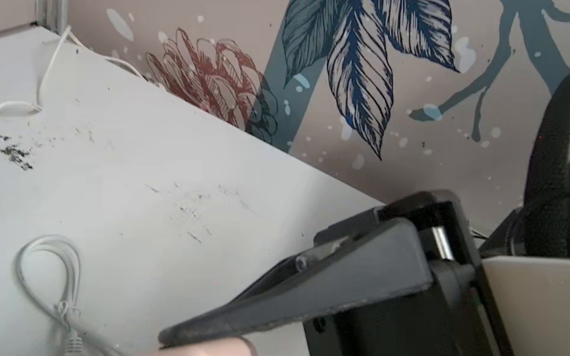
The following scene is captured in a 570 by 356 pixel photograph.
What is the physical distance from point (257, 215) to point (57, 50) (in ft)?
1.441

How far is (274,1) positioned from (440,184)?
370mm

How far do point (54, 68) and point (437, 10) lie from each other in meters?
0.555

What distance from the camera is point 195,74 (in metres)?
0.711

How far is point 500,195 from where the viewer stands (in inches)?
26.91

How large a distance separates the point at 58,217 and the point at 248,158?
293mm

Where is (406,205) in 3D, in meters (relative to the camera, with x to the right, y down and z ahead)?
(0.041, 0.009, 0.153)

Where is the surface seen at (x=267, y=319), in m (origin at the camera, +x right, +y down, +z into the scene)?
(-0.006, 0.036, 0.112)

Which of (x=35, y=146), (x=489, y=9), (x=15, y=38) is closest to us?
(x=35, y=146)

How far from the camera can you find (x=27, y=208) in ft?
1.271

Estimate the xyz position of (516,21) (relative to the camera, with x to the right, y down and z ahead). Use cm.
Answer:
(27.7, -17.9, 56.2)

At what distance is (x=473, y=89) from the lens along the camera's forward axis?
61.4 cm

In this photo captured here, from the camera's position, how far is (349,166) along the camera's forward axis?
2.361 ft

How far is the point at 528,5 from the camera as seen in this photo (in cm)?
55.1

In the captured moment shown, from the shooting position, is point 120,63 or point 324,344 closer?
point 324,344

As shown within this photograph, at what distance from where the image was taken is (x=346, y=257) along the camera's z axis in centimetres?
12.4

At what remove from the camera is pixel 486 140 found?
0.646 metres

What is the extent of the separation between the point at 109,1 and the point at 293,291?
0.731 meters

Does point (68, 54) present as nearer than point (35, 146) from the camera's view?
No

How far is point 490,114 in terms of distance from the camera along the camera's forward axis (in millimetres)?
627

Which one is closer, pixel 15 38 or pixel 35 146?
pixel 35 146

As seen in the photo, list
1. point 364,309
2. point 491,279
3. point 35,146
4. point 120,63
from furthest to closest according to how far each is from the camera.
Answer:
point 120,63, point 35,146, point 364,309, point 491,279

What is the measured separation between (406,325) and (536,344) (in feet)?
0.113
